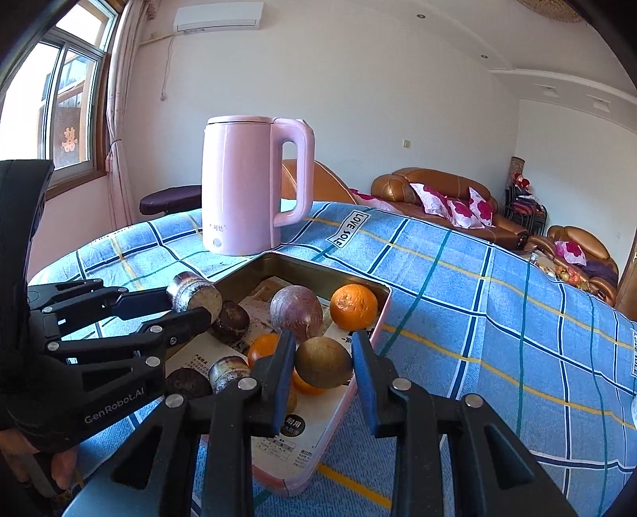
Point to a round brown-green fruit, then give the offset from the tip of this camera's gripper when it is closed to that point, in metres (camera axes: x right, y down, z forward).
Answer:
(323, 362), offset (0.000, 0.004, -0.022)

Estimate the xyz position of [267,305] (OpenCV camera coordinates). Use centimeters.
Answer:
(-5.8, 3.4, 26.0)

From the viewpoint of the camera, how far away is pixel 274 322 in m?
0.199

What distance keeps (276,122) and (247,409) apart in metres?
0.347

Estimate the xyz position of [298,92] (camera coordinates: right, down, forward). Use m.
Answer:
(-0.205, -1.661, 1.775)

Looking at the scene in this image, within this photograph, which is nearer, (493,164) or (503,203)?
(493,164)

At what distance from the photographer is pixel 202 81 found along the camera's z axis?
1.435m

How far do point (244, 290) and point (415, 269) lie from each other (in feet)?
0.762

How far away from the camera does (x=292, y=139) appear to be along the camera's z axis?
0.309 m

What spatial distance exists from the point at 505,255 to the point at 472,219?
226.4 centimetres

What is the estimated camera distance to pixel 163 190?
167.0cm

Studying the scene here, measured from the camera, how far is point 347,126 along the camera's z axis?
2.074 m

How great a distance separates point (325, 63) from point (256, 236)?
2.358m

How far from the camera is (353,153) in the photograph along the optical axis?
2.228m

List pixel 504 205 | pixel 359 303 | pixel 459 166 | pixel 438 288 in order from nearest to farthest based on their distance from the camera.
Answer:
pixel 359 303 < pixel 438 288 < pixel 459 166 < pixel 504 205

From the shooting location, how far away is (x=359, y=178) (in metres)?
2.373

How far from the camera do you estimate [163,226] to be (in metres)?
0.374

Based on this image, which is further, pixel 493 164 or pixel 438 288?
pixel 493 164

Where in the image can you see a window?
(60, 92)
